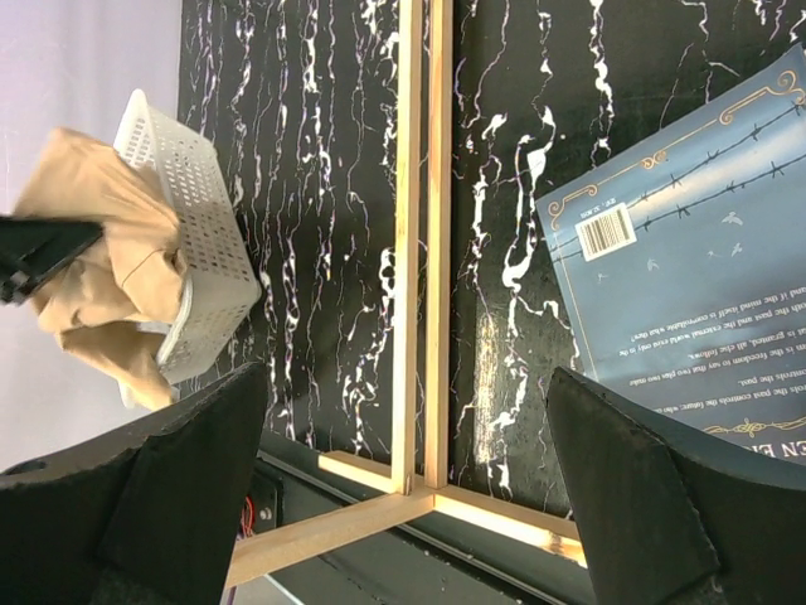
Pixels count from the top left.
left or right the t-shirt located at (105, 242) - Left.
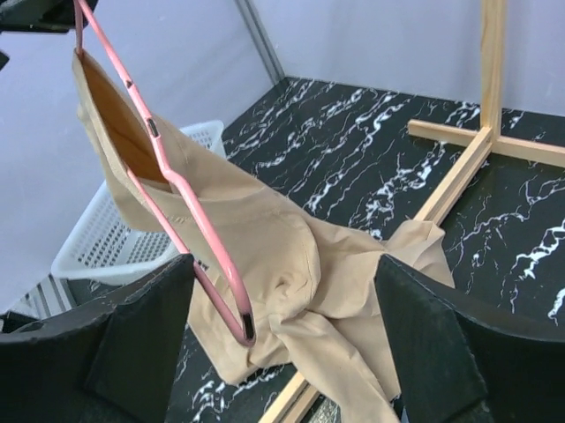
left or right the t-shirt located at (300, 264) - Right.
